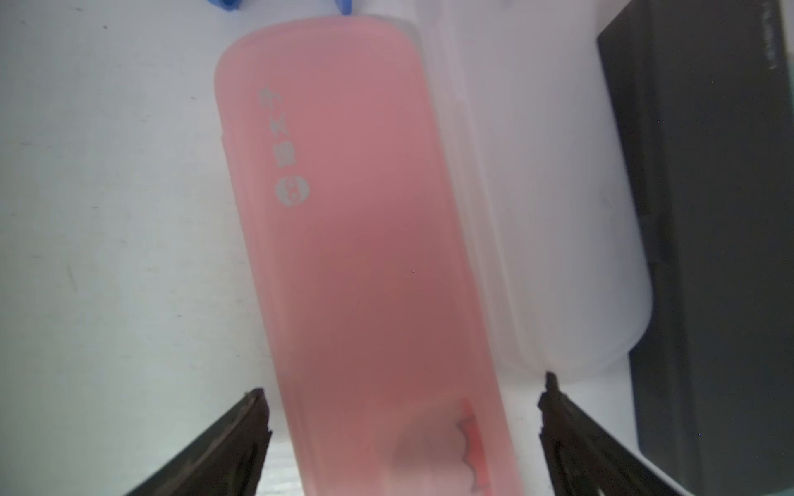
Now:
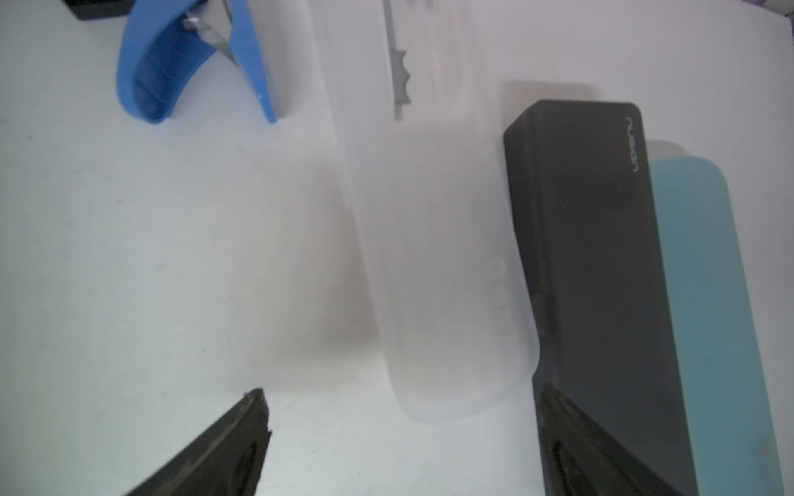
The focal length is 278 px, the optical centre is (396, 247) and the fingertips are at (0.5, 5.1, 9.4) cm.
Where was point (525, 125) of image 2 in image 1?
[635, 15]
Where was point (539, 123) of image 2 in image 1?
[656, 9]
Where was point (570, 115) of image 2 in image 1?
[692, 0]
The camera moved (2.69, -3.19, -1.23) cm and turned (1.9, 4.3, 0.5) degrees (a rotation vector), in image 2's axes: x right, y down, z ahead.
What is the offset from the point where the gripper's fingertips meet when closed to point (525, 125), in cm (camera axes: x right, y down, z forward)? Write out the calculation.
In image 1: (635, 15)
Lens distortion: small
Without the rotation = (635, 15) rotated by (-1.9, -4.3, -0.5) degrees = (594, 41)
Disparity in y = 41 − 125 = -84 px
Pixels from centre = 41 − 247 = -206 px
Depth = (focal length × move down − pixels from centre × move ahead) / disparity = (278 × (-3.19) − (-206) × (-1.23)) / (-84) = (-886.82 − 253.38) / (-84) = -1140.2 / (-84) = 13.6 cm
Right of the camera ≈ 6.3 cm
Down from the camera ≈ -5.5 cm
Offset = (right, down, depth) − fingertips = (6.3, -5.5, 13.6) − (0.5, 5.1, 9.4) = (5.8, -10.6, 4.2) cm
Would the fingertips close on that exact spot? no
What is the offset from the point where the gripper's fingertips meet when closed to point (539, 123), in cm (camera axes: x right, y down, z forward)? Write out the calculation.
In image 1: (656, 9)
Lens distortion: small
Without the rotation = (656, 9) rotated by (-1.9, -4.3, -0.5) degrees = (612, 36)
Disparity in y = 36 − 123 = -87 px
Pixels from centre = 36 − 247 = -211 px
Depth = (focal length × move down − pixels from centre × move ahead) / disparity = (278 × (-3.19) − (-211) × (-1.23)) / (-87) = (-886.82 − 259.53) / (-87) = -1146.35 / (-87) = 13.2 cm
Right of the camera ≈ 6.8 cm
Down from the camera ≈ -5.5 cm
Offset = (right, down, depth) − fingertips = (6.8, -5.5, 13.2) − (0.5, 5.1, 9.4) = (6.3, -10.6, 3.8) cm
Would the fingertips close on that exact spot? no
